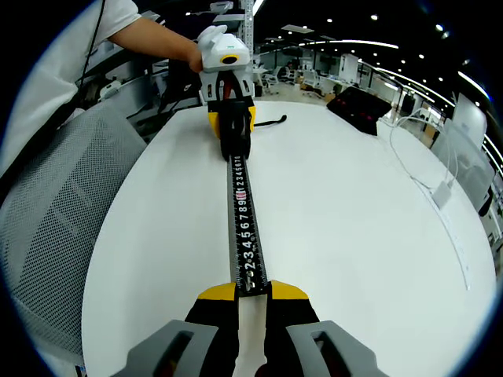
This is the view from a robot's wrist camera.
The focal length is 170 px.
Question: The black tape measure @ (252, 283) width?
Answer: about 2.5 cm

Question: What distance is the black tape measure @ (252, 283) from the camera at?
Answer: about 11.5 cm

